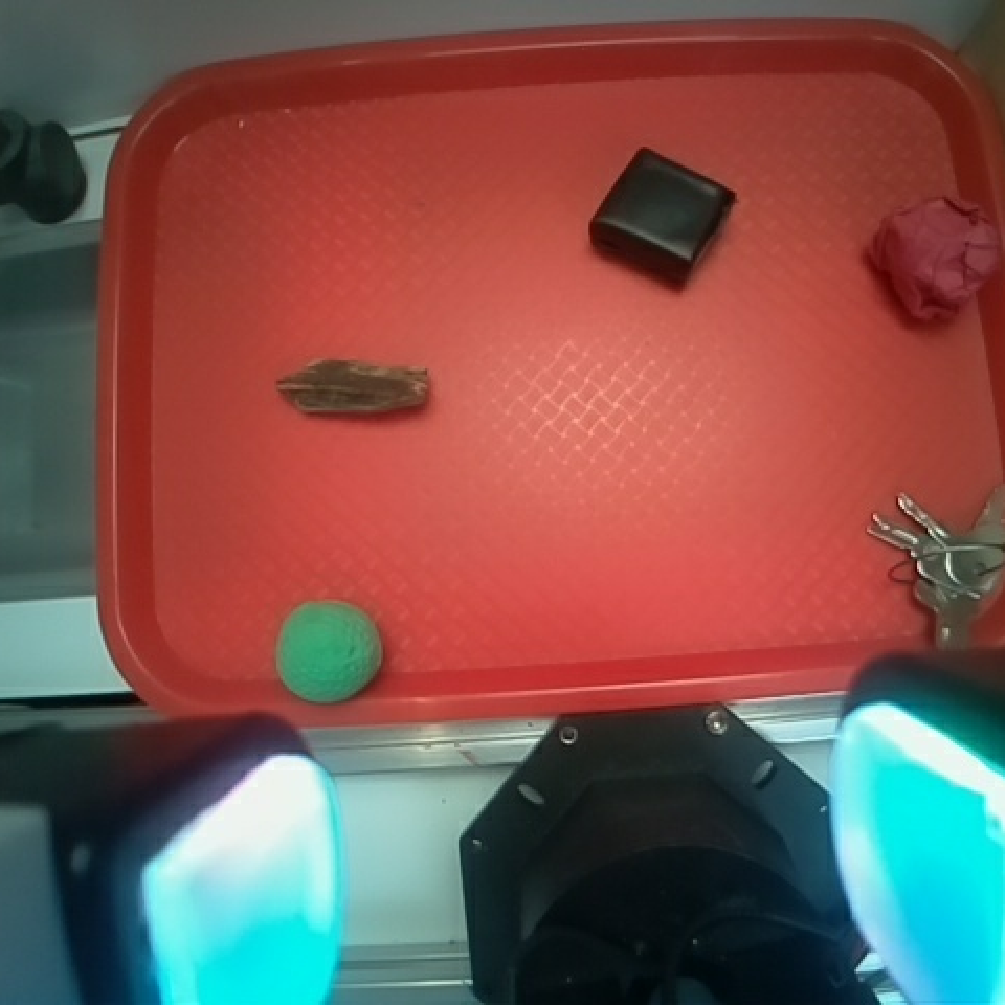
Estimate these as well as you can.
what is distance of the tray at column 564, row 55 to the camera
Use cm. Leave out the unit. 30.9
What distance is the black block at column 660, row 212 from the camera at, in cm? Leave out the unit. 29.1
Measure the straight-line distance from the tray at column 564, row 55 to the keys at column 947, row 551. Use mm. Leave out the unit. 282
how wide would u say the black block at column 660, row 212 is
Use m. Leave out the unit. 0.048
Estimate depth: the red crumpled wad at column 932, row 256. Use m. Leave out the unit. 0.284
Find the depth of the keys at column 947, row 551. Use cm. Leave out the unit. 29.1
